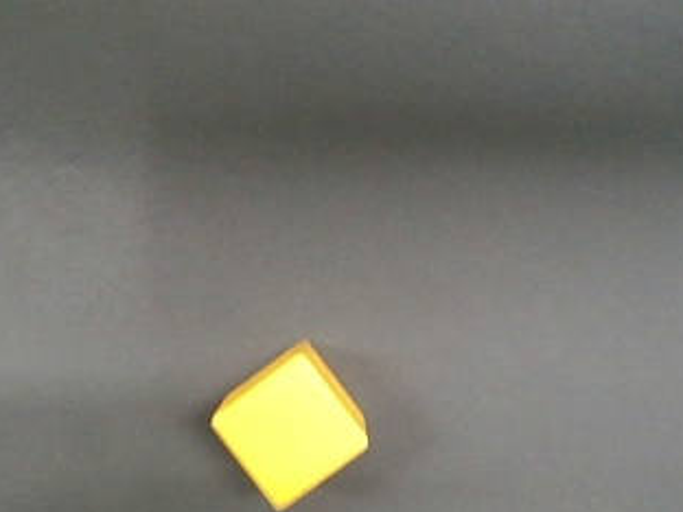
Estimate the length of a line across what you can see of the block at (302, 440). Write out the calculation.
True size ≈ 5.6 cm
Edges: (252, 374), (330, 477)
Apparent size = √((330 − 252)² + (477 − 374)²) = 129 px
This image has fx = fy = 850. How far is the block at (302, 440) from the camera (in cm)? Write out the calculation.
Depth = focal length × true size / apparent size = 850 × 5.6 / 129 = 36.9 cm
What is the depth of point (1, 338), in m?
0.42
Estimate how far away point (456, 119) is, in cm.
40.7
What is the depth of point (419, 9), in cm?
40.5
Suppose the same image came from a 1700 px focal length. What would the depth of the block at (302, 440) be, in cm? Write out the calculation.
Depth = focal length × true size / apparent size = 1700 × 5.6 / 129 = 73.8 cm
